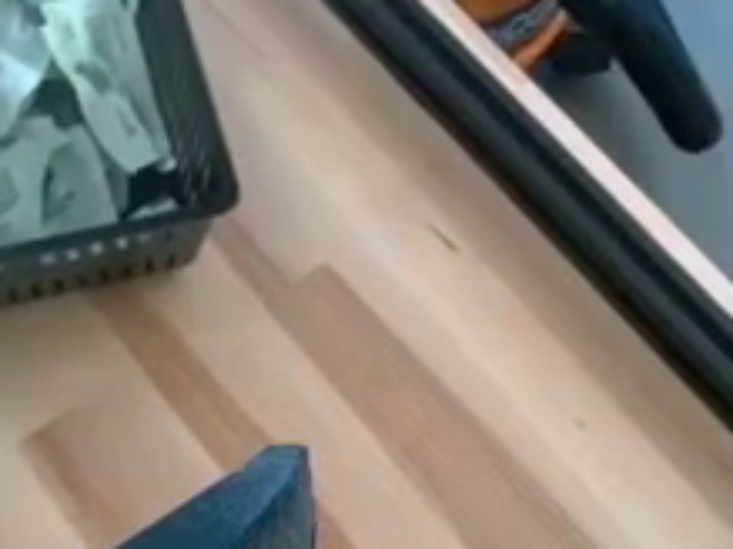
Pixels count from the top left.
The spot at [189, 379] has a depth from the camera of 35.1 cm.
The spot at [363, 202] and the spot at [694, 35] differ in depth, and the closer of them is the spot at [363, 202].
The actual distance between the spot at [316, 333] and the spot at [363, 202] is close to 5.4 cm.
